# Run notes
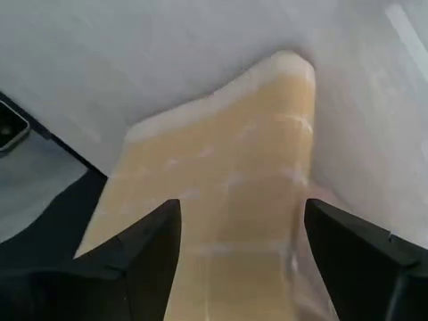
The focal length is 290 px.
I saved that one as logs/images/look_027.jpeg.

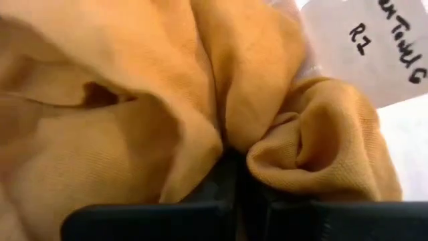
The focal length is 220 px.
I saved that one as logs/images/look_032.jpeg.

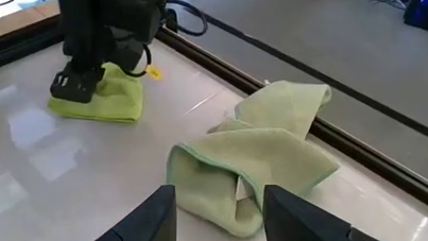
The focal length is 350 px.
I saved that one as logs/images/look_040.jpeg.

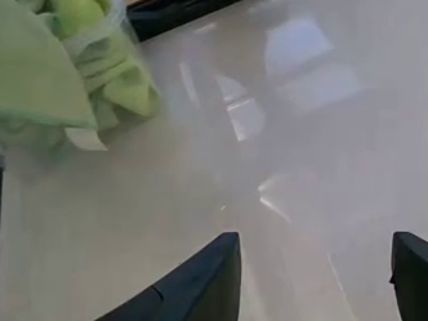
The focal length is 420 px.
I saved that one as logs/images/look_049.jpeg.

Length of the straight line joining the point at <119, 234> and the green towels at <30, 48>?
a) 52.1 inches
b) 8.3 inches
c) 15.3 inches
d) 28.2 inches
b
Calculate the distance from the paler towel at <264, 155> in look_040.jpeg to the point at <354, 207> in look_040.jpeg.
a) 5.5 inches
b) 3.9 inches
a
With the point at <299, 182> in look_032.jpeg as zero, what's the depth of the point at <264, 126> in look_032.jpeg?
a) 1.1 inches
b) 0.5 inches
a
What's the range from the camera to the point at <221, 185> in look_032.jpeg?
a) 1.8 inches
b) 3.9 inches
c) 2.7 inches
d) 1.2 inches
c
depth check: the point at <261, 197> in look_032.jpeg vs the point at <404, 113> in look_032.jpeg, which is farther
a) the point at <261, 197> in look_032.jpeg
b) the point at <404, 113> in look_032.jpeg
b
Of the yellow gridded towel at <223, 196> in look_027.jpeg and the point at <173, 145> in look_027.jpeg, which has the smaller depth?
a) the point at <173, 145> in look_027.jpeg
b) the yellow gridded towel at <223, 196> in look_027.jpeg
b
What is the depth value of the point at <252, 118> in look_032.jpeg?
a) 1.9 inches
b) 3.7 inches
b
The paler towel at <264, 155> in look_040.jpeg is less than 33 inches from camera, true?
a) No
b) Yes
b
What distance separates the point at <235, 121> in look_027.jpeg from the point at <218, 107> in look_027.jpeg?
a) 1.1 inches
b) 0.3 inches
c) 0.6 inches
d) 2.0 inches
a
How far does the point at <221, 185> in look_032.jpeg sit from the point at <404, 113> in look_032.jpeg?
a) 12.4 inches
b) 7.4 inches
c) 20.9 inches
b
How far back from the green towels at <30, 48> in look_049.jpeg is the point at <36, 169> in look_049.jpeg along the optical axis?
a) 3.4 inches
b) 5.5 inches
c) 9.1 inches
b
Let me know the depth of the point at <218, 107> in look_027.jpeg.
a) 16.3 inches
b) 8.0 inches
b
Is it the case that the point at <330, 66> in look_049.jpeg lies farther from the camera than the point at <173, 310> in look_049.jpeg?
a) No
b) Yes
b
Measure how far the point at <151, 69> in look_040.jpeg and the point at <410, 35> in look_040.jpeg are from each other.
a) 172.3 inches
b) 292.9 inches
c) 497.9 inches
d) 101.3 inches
d
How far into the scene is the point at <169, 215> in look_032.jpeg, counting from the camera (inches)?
1.4 inches
